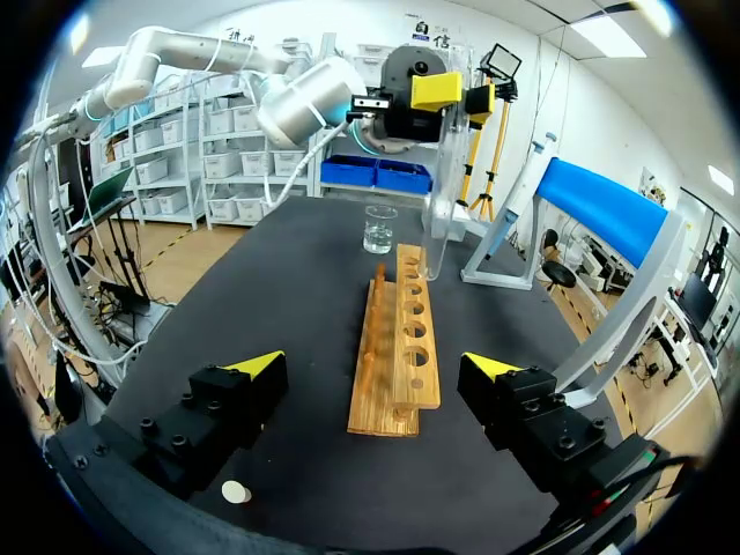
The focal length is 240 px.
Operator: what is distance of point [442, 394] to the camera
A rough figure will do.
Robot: Around 24 cm
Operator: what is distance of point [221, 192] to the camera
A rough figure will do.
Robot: Around 215 cm
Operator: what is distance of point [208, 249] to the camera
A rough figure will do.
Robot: Around 180 cm
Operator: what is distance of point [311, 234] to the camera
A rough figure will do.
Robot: Around 54 cm
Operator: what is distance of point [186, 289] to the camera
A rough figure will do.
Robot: Around 135 cm
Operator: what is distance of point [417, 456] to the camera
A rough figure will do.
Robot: Around 18 cm
